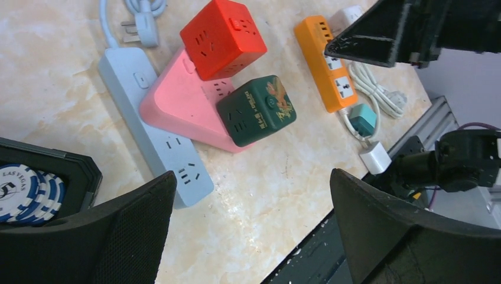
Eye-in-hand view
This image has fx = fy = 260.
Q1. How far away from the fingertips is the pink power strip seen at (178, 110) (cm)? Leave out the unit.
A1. 12.6

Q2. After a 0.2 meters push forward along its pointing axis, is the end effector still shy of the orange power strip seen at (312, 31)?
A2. Yes

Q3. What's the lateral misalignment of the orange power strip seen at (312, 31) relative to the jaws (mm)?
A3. 92 right

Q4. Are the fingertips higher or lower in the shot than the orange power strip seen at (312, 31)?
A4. Lower

